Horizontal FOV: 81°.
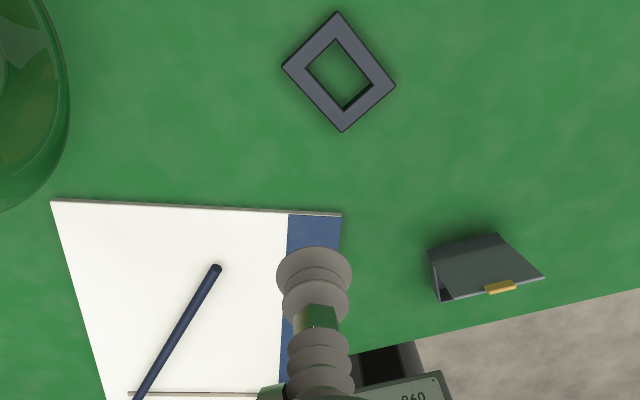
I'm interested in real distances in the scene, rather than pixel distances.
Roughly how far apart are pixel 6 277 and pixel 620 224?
2.821ft

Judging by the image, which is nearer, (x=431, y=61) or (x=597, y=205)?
(x=431, y=61)

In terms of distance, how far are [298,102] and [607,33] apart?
342 mm

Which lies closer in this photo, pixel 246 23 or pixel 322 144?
pixel 246 23

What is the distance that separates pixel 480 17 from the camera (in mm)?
389

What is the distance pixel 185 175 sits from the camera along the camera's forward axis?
45.7 centimetres

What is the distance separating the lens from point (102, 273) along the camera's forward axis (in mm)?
508

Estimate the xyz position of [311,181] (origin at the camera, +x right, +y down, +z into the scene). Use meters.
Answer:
(-0.011, -0.023, 0.470)

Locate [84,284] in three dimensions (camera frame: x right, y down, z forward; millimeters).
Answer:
(-325, 116, 515)

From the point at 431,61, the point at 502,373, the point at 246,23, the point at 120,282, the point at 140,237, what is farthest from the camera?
the point at 502,373

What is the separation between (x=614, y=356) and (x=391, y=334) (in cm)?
194.4

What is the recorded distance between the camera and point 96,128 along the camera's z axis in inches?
16.71

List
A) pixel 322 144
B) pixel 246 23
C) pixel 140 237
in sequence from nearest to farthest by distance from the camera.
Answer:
pixel 246 23 < pixel 322 144 < pixel 140 237

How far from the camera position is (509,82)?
1.387 feet

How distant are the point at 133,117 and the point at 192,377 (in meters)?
0.435

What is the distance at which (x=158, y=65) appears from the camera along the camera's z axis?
396 mm

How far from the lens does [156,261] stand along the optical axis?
0.503m

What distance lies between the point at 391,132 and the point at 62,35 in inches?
14.24

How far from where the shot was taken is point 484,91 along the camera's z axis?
42.6 centimetres

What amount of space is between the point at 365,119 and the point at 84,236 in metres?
0.384

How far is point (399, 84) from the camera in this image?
1.371 ft

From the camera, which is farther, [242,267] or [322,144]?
[242,267]

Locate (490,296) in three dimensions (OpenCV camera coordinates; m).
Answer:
(0.265, 0.150, 0.581)
